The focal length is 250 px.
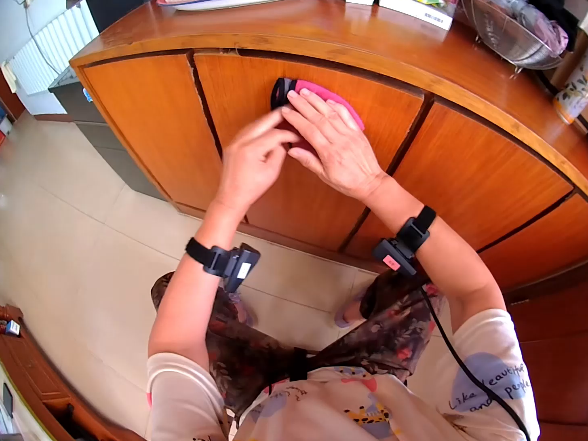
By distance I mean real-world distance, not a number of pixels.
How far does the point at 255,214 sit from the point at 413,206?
55.3 centimetres

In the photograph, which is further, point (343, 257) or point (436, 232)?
point (343, 257)

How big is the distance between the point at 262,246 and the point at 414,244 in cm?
73.7

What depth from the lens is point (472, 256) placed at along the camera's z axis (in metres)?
0.254

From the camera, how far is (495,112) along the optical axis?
20.4 cm

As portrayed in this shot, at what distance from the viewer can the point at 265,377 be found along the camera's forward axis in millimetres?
428

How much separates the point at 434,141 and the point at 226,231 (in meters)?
0.307

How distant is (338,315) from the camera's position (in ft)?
2.642

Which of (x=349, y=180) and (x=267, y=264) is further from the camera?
(x=267, y=264)

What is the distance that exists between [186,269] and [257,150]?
0.165m

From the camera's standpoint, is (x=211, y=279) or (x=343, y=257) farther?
(x=343, y=257)

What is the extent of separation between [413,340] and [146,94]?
743mm

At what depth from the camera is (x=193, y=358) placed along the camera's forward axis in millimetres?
263

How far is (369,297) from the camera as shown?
643mm

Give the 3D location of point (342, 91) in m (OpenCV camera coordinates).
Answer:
(0.060, -0.163, 0.281)

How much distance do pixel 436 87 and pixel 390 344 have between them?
1.596 feet

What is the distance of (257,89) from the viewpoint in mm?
317

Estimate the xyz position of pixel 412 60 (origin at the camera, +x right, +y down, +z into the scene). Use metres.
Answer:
(0.132, -0.181, 0.214)

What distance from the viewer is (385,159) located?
36.5cm

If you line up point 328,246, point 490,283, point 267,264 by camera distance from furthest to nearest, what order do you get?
point 267,264
point 328,246
point 490,283

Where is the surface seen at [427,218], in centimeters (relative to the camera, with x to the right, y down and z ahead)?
(17.0, -0.3, 28.5)

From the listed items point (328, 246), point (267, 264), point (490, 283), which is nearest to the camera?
point (490, 283)

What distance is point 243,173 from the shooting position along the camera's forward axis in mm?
282
